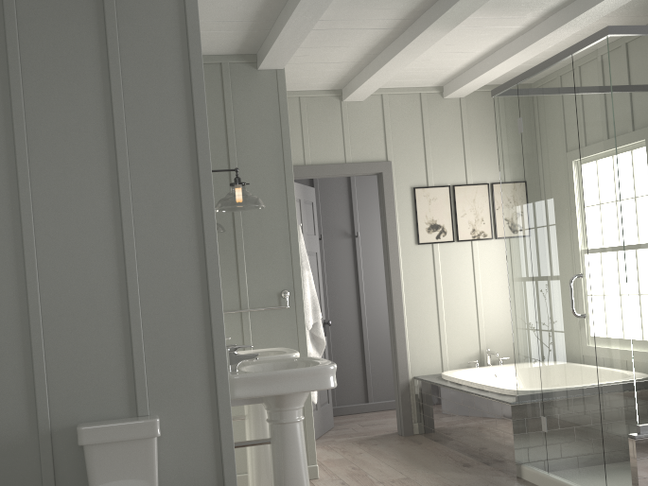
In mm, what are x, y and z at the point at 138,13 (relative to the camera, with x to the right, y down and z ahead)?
(-781, -965, 3555)

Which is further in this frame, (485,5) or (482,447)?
(482,447)

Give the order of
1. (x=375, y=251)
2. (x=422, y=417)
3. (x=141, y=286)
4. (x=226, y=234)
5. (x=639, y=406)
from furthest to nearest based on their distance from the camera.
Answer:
(x=375, y=251) → (x=422, y=417) → (x=226, y=234) → (x=639, y=406) → (x=141, y=286)

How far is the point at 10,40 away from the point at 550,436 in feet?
11.3

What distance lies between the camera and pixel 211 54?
212 inches

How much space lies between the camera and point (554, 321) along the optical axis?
4.59 metres

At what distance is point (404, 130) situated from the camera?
679 cm

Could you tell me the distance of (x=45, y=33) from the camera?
11.3ft

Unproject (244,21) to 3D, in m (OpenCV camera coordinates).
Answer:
(-0.45, -1.25, 4.78)

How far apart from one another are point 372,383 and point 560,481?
346cm

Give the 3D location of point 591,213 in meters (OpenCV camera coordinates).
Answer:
(1.32, -0.14, 4.19)

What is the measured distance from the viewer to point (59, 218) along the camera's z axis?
135 inches

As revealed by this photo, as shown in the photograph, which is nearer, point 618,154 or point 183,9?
point 183,9

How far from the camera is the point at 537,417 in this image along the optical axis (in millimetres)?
4837

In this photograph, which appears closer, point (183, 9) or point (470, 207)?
point (183, 9)

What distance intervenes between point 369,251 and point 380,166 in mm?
1499

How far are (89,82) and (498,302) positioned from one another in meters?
4.32

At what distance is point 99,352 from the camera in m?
3.42

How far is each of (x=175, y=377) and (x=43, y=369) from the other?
54cm

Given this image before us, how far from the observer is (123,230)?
347 centimetres

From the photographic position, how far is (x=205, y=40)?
199 inches

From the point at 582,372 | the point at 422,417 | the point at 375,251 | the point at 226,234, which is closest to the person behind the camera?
the point at 582,372

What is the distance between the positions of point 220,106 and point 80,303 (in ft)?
7.57
